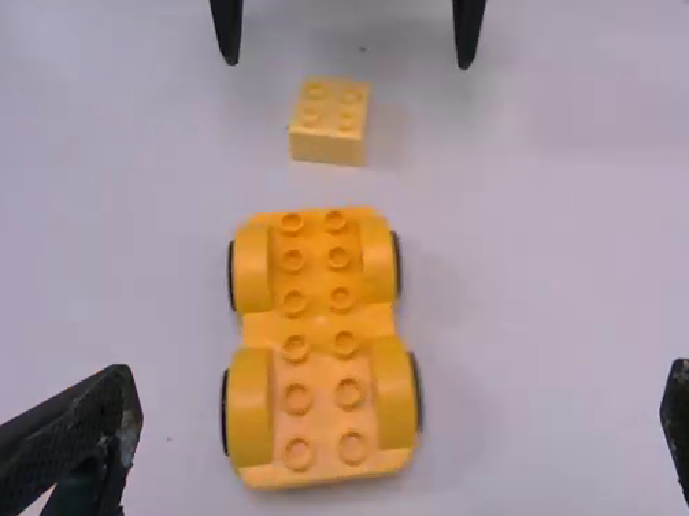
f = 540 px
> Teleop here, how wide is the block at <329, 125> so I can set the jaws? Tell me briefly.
My estimate is 32 mm.
